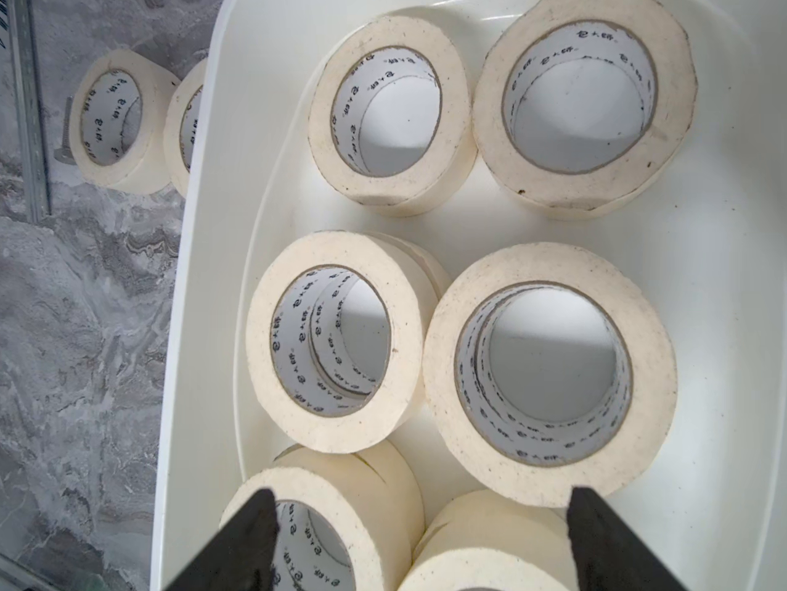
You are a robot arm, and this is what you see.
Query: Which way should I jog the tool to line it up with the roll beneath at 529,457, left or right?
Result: Right
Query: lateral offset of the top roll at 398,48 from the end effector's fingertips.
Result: Left 2.1 cm
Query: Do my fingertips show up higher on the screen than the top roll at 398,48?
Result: No
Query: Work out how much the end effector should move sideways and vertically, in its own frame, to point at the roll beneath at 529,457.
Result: Right 4.9 cm / down 7.5 cm
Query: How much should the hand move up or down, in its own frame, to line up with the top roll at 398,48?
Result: Up 9.2 cm
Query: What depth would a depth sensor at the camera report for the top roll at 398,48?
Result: 27.3 cm
